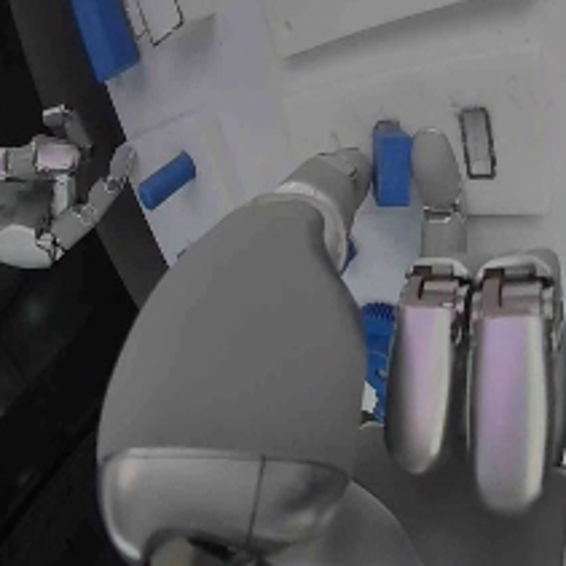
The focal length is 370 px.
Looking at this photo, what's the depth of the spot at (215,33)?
Depth: 179mm.
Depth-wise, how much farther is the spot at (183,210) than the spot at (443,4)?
182mm.
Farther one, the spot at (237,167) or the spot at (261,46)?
I'd go with the spot at (237,167).
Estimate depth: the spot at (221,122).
212mm, roughly.
